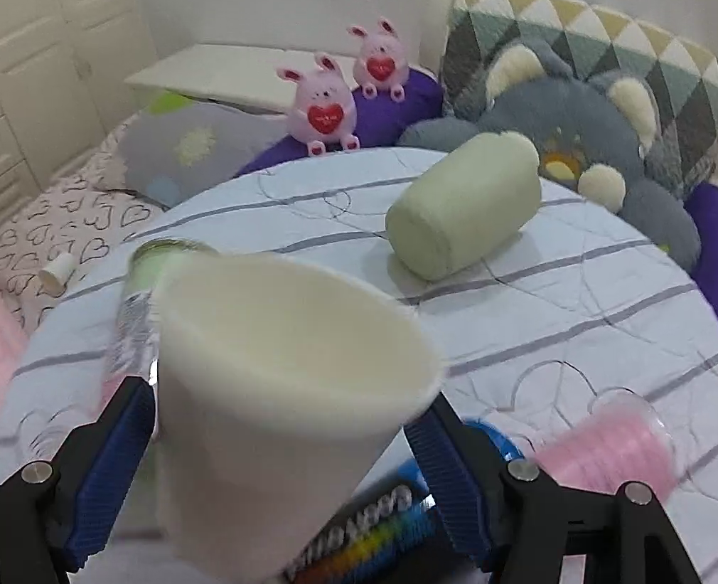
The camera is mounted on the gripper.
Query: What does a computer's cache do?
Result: A cache keeps recently or frequently used data close at hand so the computer can get to it faster.
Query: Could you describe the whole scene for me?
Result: A black and blue gripper is holding a pale cup over a round table covered in a white cloth with grey stripes, where a can, a pale green cylinder, a dark colourful package and a pink see-through item also sit. Behind the table are two pink bunny-like figures with red hearts and a big grey plush toy. A bed with heart-patterned bedding and white cabinets are visible on the left.
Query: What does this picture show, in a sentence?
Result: A gripper holds a cream-coloured cup above a round table with a striped cloth, with a few other objects on the table and plush toys behind it.
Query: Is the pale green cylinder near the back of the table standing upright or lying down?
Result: Lying
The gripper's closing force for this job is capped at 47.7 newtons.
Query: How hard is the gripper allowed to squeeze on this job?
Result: It may squeeze with at most 47.7 newtons.
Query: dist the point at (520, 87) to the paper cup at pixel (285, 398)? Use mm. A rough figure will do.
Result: 827
